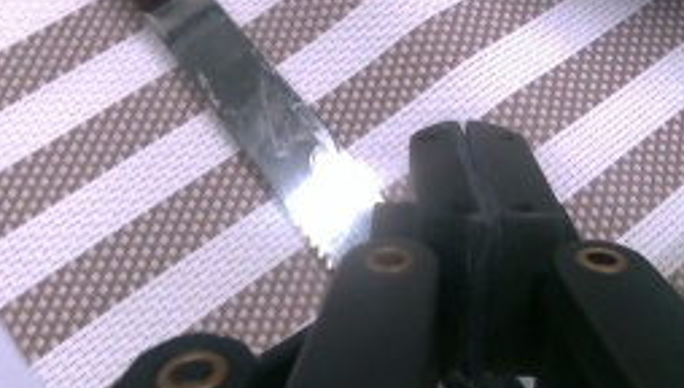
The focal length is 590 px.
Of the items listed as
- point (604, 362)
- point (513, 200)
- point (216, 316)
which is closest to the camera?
point (604, 362)

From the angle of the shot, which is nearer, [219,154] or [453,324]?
[453,324]

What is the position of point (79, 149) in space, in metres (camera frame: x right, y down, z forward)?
(-0.048, -0.008, 0.118)

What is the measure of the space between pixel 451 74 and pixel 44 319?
86 millimetres

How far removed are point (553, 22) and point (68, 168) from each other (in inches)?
3.90

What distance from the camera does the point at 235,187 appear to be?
0.371 feet

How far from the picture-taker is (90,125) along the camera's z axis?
11.9cm

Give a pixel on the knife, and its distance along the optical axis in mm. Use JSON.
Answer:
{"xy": [243, 82], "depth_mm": 119}

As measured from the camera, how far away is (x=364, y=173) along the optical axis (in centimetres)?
11.2

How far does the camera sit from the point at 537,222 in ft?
0.26

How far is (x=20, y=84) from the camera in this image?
123mm

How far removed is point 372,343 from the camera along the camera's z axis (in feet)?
0.21

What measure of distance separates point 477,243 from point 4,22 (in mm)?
105

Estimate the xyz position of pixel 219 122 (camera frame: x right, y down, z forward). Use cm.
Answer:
(-2.3, -1.4, 11.8)

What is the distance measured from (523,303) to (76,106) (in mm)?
92

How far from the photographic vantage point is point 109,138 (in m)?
0.12

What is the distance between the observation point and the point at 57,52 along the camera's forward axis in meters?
0.12

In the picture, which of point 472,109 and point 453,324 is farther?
point 472,109
